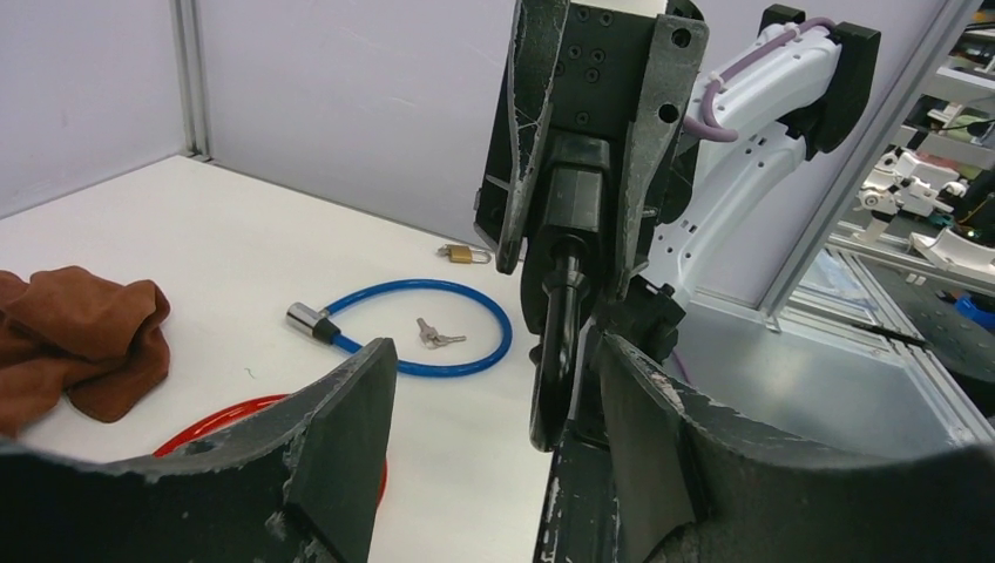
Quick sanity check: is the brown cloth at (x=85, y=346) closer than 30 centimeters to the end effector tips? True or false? false
